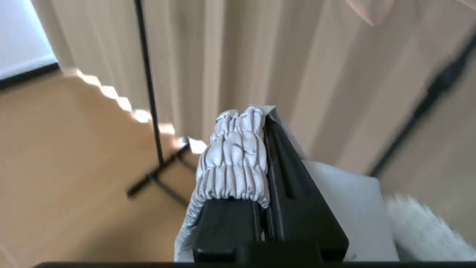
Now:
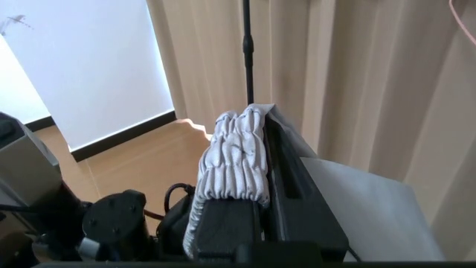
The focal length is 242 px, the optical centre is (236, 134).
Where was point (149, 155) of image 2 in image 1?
[27, 117]
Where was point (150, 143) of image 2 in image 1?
[28, 102]
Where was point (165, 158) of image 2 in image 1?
[51, 120]
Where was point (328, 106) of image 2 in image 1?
[226, 50]
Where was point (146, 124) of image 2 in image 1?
[19, 79]
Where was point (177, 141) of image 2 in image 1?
[66, 99]
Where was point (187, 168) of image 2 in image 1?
[81, 129]
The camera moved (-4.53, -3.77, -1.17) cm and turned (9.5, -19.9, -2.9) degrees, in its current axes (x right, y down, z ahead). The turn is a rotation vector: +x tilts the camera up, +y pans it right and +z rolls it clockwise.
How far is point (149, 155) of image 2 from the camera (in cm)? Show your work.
Match in image 1: (27, 117)
Lens distortion: small
With the camera's turn undone = (27, 117) rotated by (-9.5, 19.9, 2.9) degrees = (144, 150)
Disparity in x = 144 − 149 = -5 px, too small to triangulate
Depth by eye ≈ 169.1 cm
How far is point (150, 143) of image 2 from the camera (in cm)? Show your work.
Match in image 1: (28, 102)
Lens distortion: too large to triangulate
Depth by eye ≈ 180.6 cm
